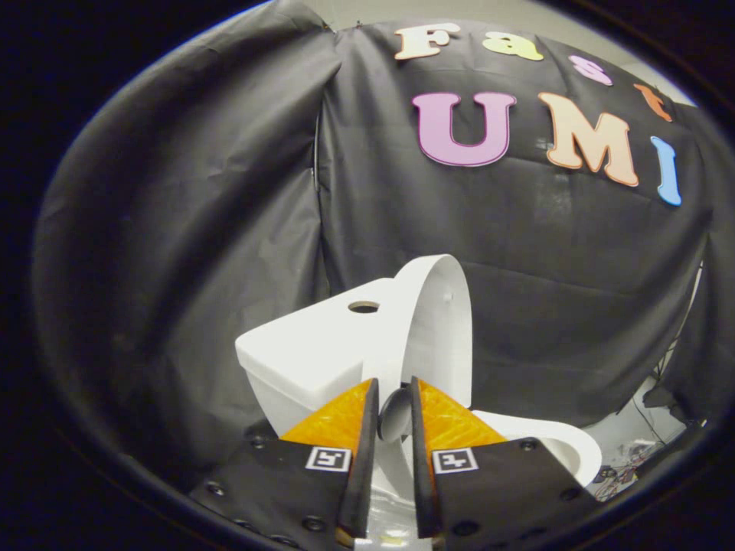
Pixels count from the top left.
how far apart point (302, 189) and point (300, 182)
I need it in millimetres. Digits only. 24
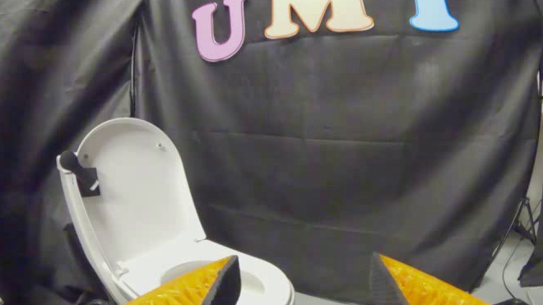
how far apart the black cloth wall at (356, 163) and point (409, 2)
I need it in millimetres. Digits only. 602
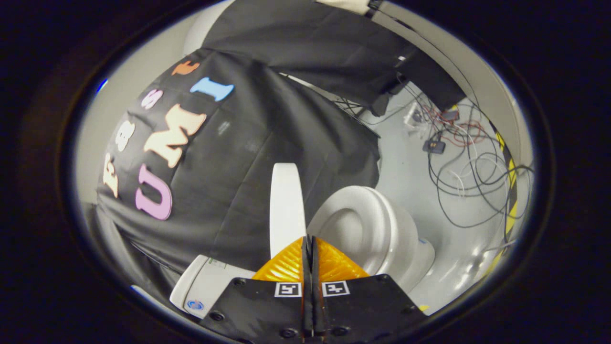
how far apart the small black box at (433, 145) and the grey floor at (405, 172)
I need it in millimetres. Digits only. 204
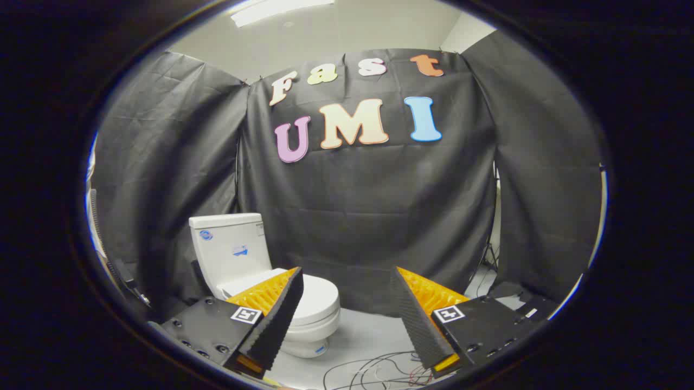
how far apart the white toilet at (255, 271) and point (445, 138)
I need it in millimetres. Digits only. 1091
